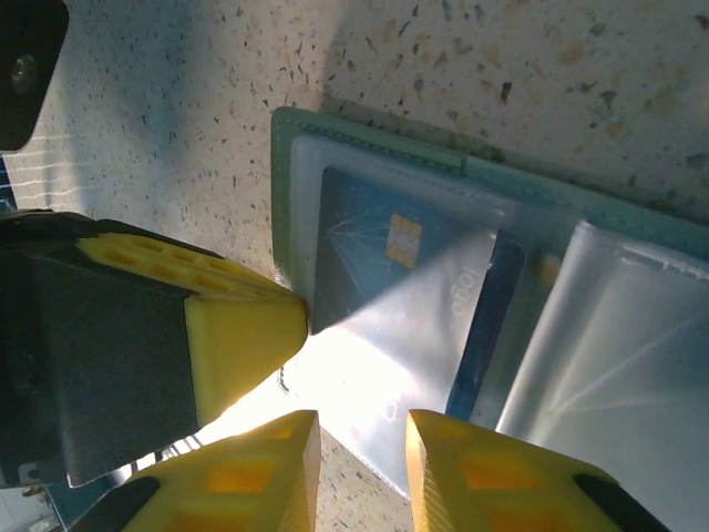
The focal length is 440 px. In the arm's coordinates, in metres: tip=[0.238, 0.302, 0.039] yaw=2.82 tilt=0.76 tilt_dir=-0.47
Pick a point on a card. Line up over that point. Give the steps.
Card: pixel (366, 255)
Where the gripper would land: (419, 388)
Offset right in the picture: about -0.016 m
Offset up in the picture: about 0.032 m
Picture right, in the arm's axes = (cos(yaw), sin(yaw)) = (cos(2.82), sin(2.82)) = (-0.949, 0.316)
Picture up, in the arm's axes = (-sin(yaw), cos(yaw)) = (-0.316, -0.949)
Move = offset right * picture right + offset up * picture up = -0.016 * (-0.949, 0.316) + 0.032 * (-0.316, -0.949) = (0.005, -0.035) m
New position = tip + move = (0.238, 0.302) + (0.005, -0.035) = (0.243, 0.267) m
Length of the move = sqrt(0.005^2 + (-0.035)^2) = 0.035 m
Already lined up (within 0.02 m)? 0.035 >= 0.02, so no
